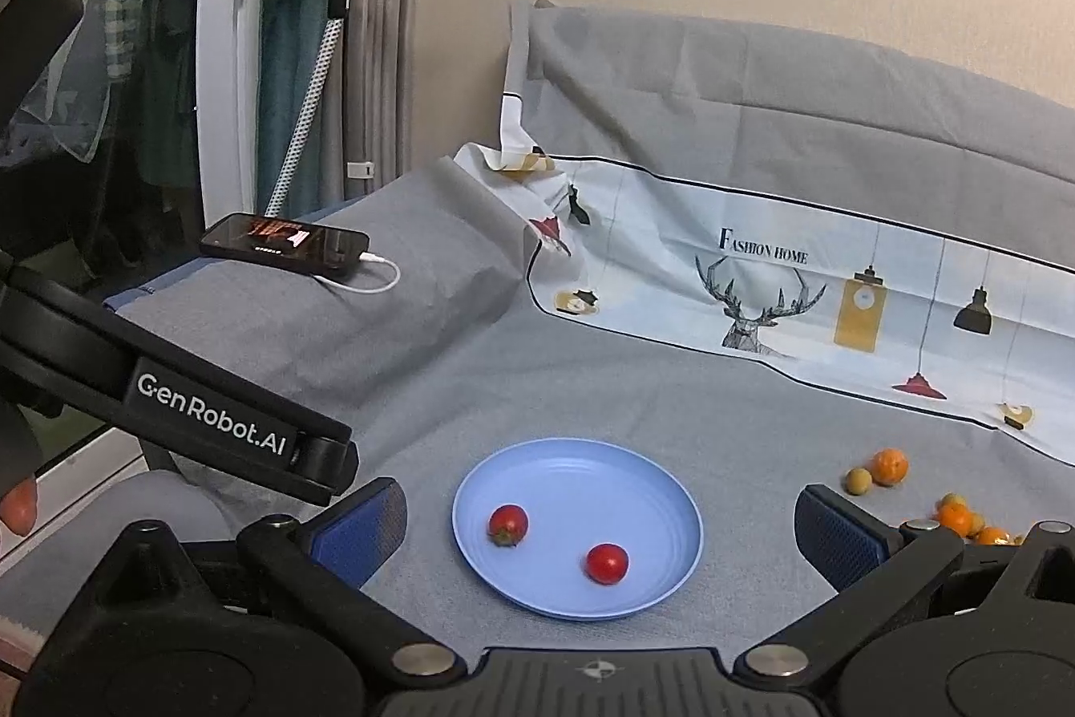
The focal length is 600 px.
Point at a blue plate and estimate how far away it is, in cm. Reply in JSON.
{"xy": [582, 492], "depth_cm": 49.6}
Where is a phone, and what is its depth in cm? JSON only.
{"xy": [256, 239], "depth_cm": 47.5}
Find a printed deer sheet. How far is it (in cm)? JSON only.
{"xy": [1045, 340], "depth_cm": 66.0}
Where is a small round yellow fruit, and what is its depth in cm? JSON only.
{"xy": [858, 478], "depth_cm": 53.3}
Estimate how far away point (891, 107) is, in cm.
68.7
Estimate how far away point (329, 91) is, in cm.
89.4
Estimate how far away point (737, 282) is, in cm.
81.4
